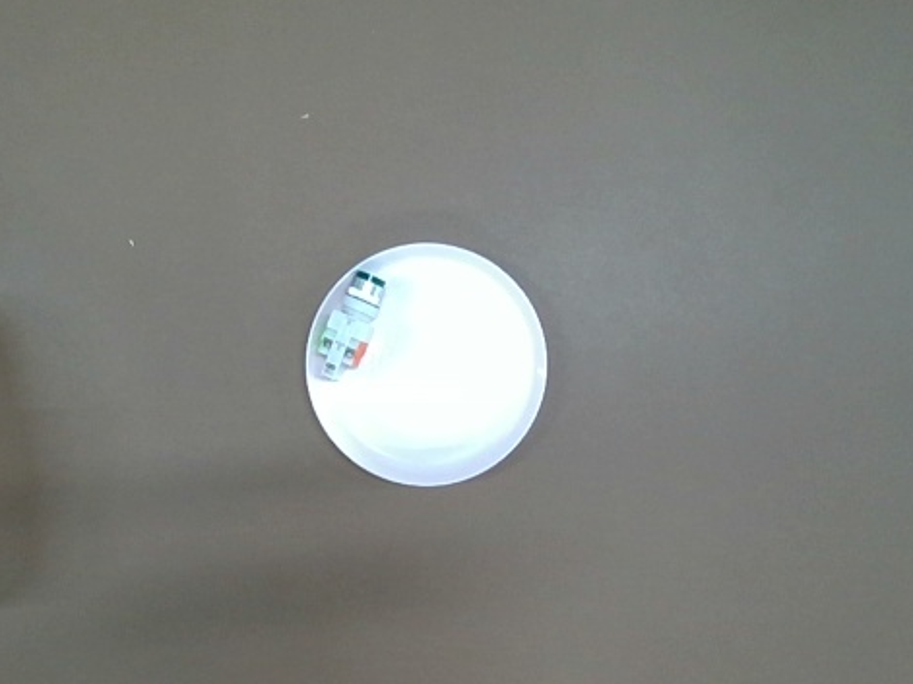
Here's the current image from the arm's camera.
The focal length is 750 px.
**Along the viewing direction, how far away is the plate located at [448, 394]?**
That's 59.2 centimetres.

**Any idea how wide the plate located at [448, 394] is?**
About 18.4 centimetres, judging by the image.

